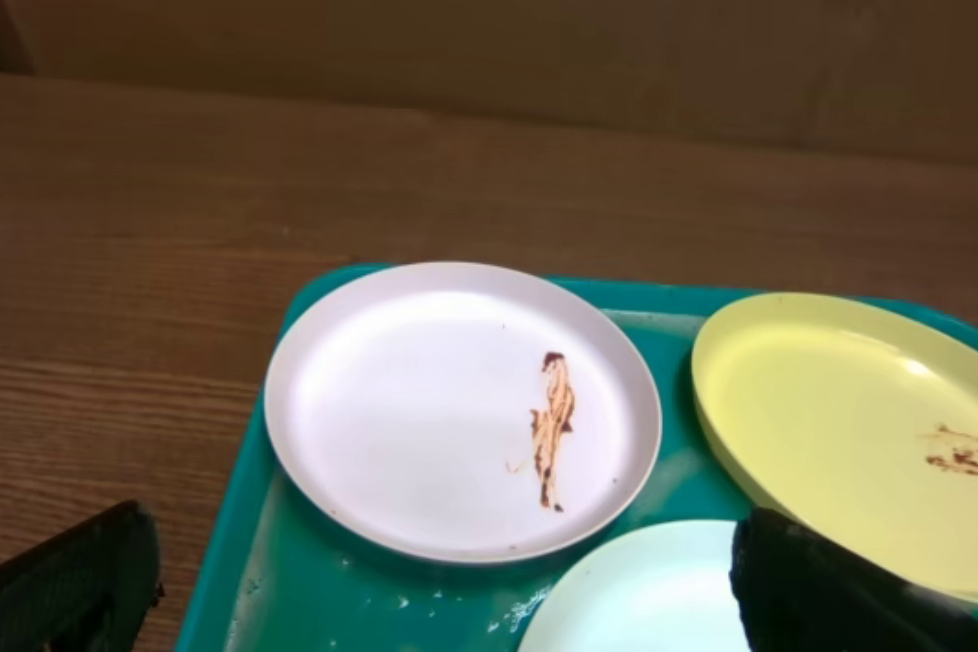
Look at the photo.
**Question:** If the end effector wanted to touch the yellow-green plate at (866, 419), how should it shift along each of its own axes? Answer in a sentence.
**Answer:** The gripper should go 21.9 cm to the right, 10.8 cm down and 18.4 cm forward.

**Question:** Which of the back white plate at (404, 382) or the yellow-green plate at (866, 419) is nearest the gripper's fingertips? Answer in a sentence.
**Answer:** Relative to the fingertips, the closer of the back white plate at (404, 382) and the yellow-green plate at (866, 419) is the back white plate.

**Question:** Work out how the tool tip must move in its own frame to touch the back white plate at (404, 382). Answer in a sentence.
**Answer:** Move the gripper 2.1 cm to the left, 8.9 cm down and 18.9 cm forward.

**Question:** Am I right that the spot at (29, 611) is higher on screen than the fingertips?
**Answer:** No.

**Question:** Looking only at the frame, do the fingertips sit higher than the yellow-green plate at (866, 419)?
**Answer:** No.

